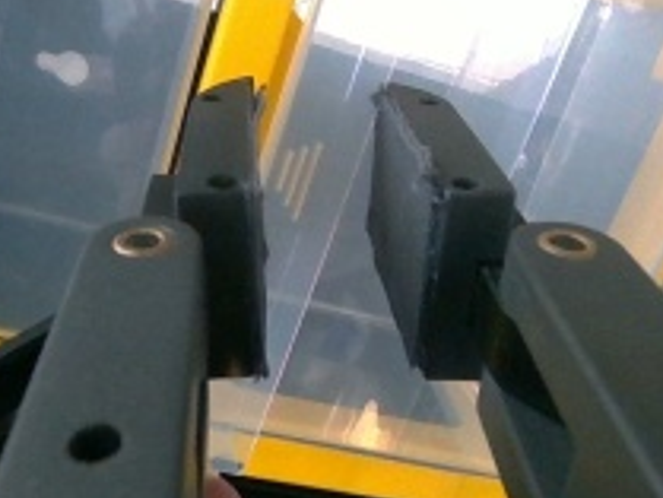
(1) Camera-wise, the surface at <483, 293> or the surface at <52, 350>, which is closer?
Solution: surface at <52, 350>
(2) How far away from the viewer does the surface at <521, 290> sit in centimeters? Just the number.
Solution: 8
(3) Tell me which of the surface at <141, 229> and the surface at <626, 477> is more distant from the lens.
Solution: surface at <141, 229>
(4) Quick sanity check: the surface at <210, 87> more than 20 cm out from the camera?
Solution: no
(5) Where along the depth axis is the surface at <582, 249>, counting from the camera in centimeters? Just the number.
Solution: 8
